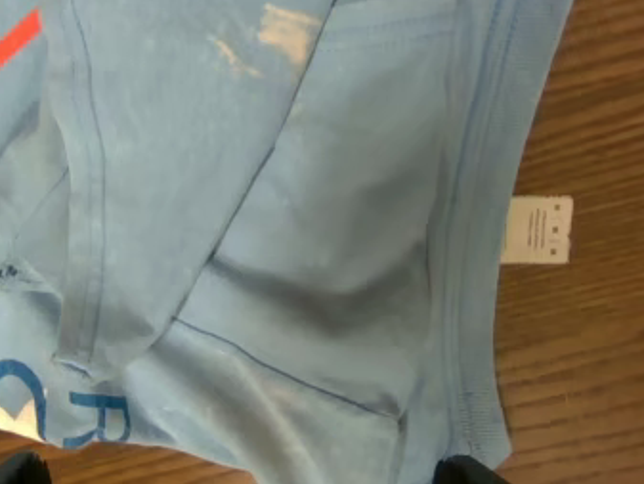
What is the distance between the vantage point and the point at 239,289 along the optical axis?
263mm

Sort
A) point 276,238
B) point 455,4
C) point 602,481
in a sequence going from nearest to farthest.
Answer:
point 455,4, point 276,238, point 602,481

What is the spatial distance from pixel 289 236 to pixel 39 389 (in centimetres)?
13.8

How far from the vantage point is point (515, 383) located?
0.881 feet

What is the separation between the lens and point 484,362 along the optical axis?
0.869 feet

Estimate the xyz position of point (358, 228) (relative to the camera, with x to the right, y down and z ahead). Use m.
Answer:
(0.014, -0.005, 0.253)

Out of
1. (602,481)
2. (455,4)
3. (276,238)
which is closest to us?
(455,4)

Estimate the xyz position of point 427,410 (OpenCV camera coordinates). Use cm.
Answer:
(4.4, 7.2, 27.0)

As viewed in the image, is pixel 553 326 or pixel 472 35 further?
pixel 553 326

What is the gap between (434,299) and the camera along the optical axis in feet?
0.848

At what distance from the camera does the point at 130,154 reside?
0.246 meters

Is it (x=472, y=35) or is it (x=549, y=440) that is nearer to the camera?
(x=472, y=35)

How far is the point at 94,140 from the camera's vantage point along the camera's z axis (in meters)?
0.243

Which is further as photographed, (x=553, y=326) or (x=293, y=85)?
(x=553, y=326)

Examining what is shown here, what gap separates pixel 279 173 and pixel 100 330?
0.103 metres

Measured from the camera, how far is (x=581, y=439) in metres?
0.273

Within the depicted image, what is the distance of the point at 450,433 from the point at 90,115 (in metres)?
0.200

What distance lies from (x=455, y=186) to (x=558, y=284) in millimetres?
56

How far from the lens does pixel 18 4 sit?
0.757ft

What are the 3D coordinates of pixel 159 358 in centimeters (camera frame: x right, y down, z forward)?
(-7.2, 5.2, 26.6)

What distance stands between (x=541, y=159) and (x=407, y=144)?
0.159 feet

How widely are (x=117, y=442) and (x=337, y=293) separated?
5.37 inches

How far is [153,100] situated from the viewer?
0.241 meters
